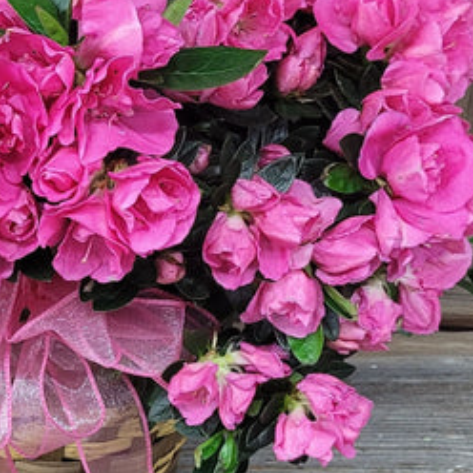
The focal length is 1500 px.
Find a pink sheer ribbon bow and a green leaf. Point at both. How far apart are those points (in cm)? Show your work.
Pink sheer ribbon bow: pixel (39, 382), depth ≈ 91.8 cm
Green leaf: pixel (205, 67), depth ≈ 82.7 cm
Gap in the image plane ≈ 20.8 cm
Depth gap = 91.8 − 82.7 = 9.1 cm
Total distance = √(gap in the image plane² + depth gap²) = √(20.8² + 9.1²) = 22.7 cm
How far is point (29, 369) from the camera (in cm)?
92.8
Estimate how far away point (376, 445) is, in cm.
116.0
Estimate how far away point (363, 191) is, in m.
0.882
